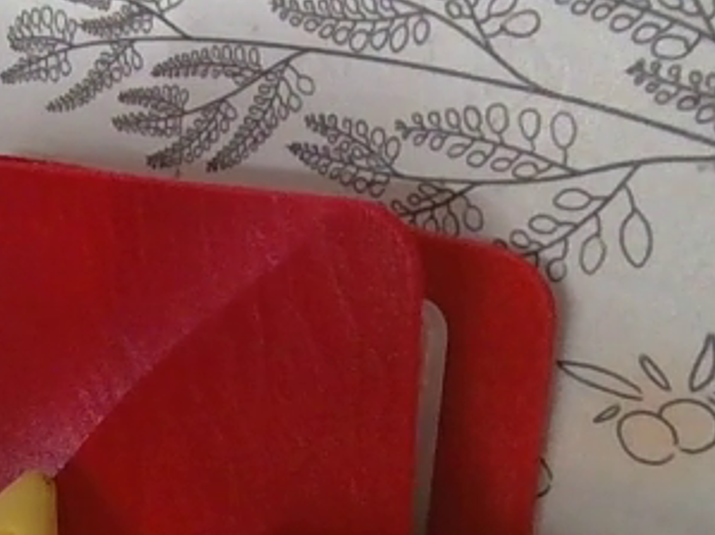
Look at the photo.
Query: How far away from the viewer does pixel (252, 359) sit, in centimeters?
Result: Estimated at 9.5 centimeters.
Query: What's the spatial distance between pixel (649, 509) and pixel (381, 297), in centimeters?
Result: About 3.1 centimeters apart.
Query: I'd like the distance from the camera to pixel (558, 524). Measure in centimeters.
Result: It's about 9.5 centimeters away.
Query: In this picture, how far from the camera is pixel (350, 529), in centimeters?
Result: 9.2 centimeters or so.
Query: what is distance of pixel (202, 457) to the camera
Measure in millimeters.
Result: 100 millimeters.
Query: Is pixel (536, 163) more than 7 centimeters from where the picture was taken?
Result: yes
